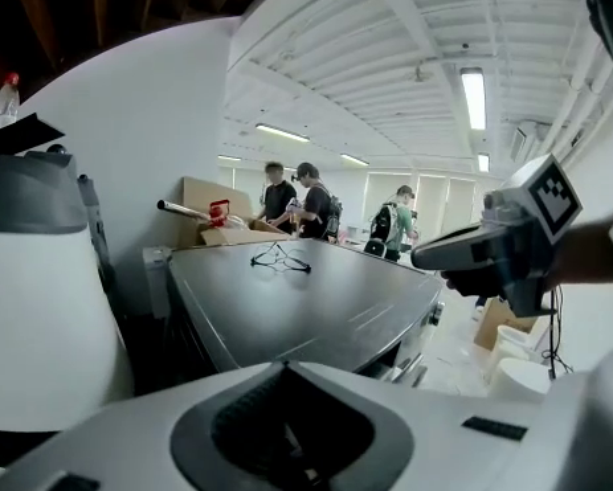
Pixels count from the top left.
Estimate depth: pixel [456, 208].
5044 mm
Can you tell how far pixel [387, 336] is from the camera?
240 mm
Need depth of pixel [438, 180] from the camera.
5255 mm
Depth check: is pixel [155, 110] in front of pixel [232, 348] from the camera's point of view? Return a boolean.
false
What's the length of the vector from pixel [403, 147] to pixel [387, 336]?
5278 mm
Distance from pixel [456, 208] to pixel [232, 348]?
6604 mm
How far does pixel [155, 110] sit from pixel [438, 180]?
6500 mm
